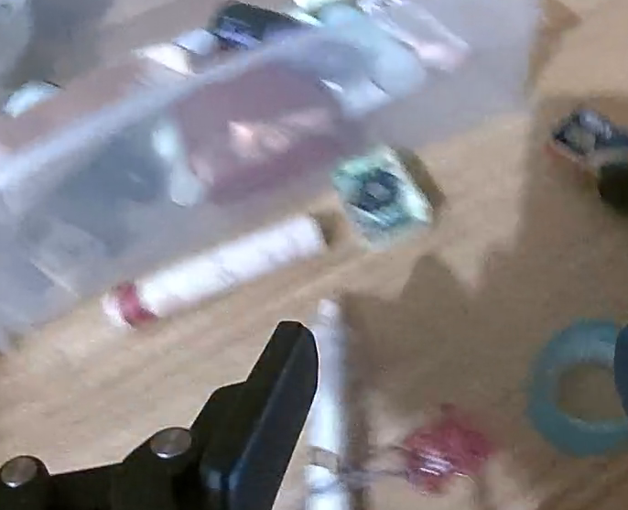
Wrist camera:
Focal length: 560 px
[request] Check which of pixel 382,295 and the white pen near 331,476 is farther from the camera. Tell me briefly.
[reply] It's pixel 382,295.
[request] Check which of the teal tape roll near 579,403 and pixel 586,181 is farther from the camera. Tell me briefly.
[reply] It's pixel 586,181.
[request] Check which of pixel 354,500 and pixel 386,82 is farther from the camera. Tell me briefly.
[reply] It's pixel 386,82.
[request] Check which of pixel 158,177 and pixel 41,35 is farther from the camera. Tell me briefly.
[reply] It's pixel 41,35.
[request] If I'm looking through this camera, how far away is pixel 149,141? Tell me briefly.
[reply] Approximately 17.2 centimeters.
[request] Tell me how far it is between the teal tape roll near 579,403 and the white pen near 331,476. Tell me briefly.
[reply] I'd say 7.9 centimeters.
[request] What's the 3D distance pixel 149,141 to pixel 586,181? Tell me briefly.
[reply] About 16.5 centimeters, straight-line.
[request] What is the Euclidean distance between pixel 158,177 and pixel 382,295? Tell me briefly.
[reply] Approximately 8.7 centimeters.
